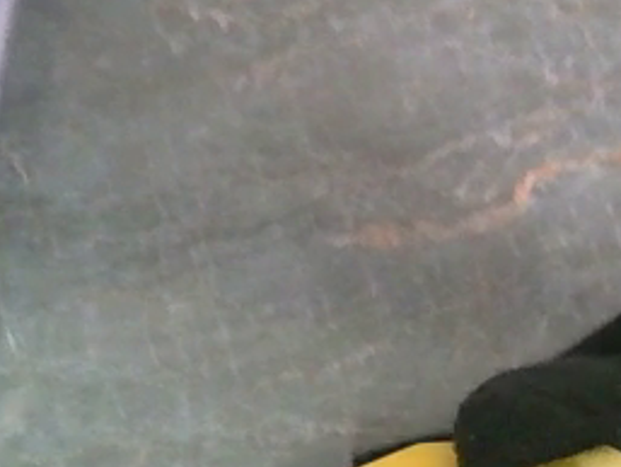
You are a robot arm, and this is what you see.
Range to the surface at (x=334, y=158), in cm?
~43.5cm.

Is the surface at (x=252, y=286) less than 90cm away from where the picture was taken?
Yes.

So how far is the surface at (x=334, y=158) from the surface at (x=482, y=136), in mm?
~75mm.

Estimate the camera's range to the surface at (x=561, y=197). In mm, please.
~453mm.

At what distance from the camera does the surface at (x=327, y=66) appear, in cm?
~44.8cm.

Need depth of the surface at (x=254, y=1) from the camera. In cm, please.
~44.9cm.

